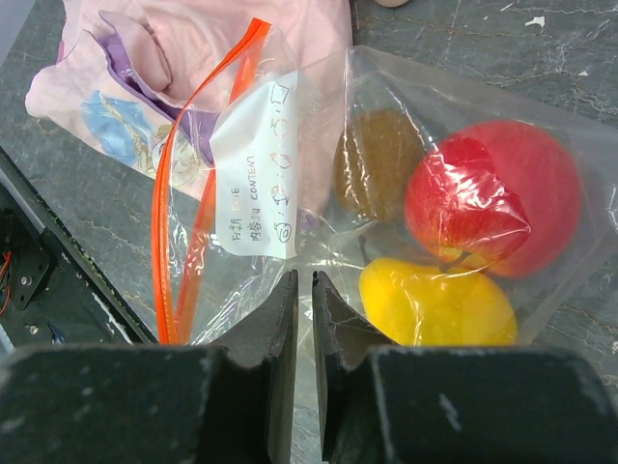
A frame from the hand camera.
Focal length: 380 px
Prompt: Check the length of the white label at (254, 140). (Unit: cm) Reply in plain English.
Response: Approximately 8.5 cm.

Prompt: Say the depth of the yellow fake pear at (421, 304). (Unit: cm) Reply in plain English.
Response: Somewhere near 17.4 cm.

